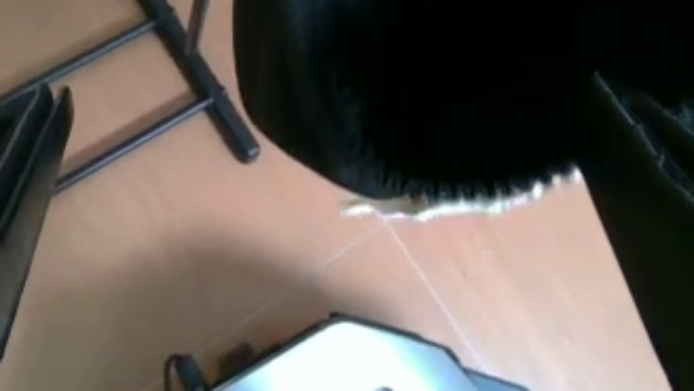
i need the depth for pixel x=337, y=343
0.915 m
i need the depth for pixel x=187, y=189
1.149 m
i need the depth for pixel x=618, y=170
0.187 m
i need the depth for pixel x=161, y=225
1.123 m
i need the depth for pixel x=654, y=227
0.174 m
